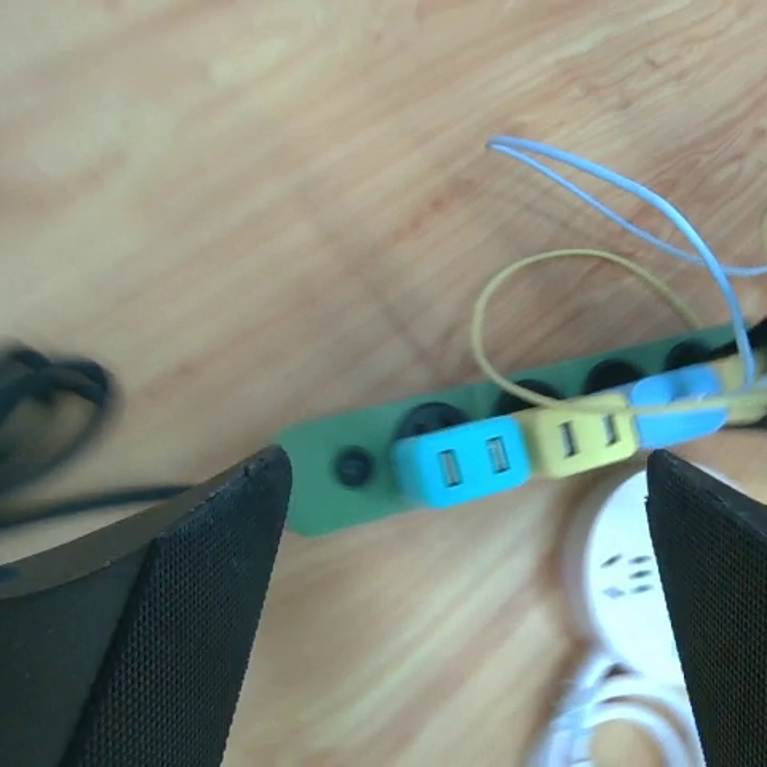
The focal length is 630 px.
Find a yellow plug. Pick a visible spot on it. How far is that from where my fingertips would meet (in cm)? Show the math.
Where the fingertips would meet: pixel (466, 474), depth ≈ 14.9 cm
Yellow plug: pixel (568, 440), depth ≈ 23.1 cm
Ahead = object depth − fingertip depth = 23.1 − 14.9 = 8.2 cm
Right of the fingertips ≈ 3.7 cm
Down from the fingertips ≈ -0.1 cm
Distance = √(ahead² + right² + down²) = √(8.2² + 3.7² + (-0.1)²) = 9.0 cm
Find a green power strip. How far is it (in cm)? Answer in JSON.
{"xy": [323, 507], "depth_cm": 24.7}
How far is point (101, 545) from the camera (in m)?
0.090
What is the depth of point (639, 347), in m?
0.295
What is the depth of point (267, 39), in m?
0.304
